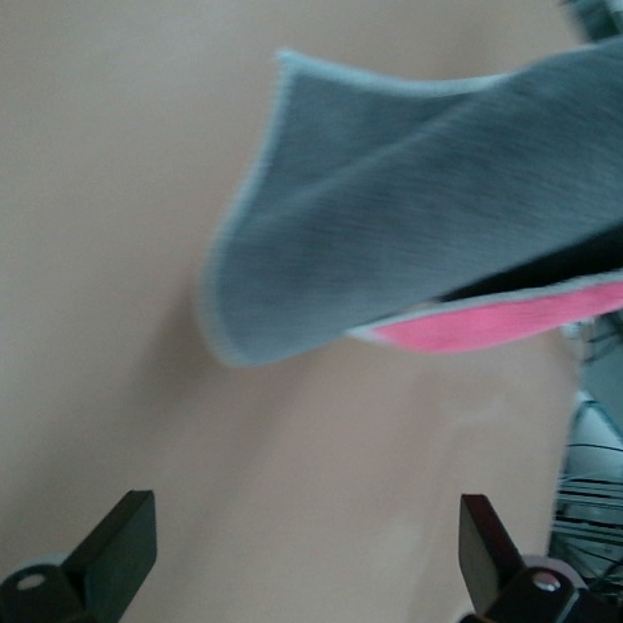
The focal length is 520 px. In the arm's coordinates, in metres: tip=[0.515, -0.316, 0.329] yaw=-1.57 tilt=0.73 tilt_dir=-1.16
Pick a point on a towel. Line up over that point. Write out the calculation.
Towel: pixel (446, 222)
Where the gripper would land: (72, 446)
Offset right in the picture ≈ 0.041 m
Offset up in the picture ≈ 0.095 m
Picture right, in the arm's axes = (cos(yaw), sin(yaw)) = (cos(-1.57), sin(-1.57)) = (0.001, -1.000)
Picture up, in the arm's axes = (-sin(yaw), cos(yaw)) = (1.000, 0.001)
Move = offset right · picture right + offset up · picture up = 0.041 · (0.001, -1.000) + 0.095 · (1.000, 0.001) = (0.095, -0.041) m
New position = tip + move = (0.515, -0.316) + (0.095, -0.041) = (0.610, -0.357) m
Length of the move = √(0.095² + (-0.041)²) = 0.103 m
Lined up to begin with (within 0.02 m)? 0.103 ≥ 0.02, so no
